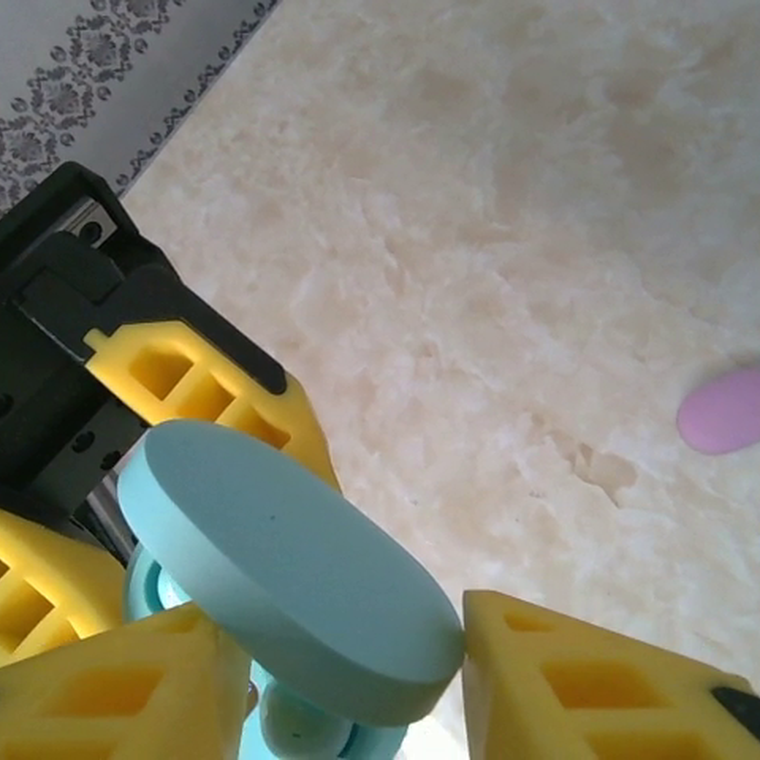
What distance lies between the pink case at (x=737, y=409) and the tips of the gripper (mm)? Reply in plain English. -> Approximately 343 mm.
From the hand camera, give the lid's vertical offset from the gripper centerline. Report lengths in mm. Reply in plain English. -> Nudge it 13 mm up.
How far away does the lid sit from the point where this was shot (mm)? Reply in plain English. -> Approximately 83 mm.
For alignment with the lid, what lateral step should the arm take (mm)? Reply in plain English. -> My estimate is 9 mm left.
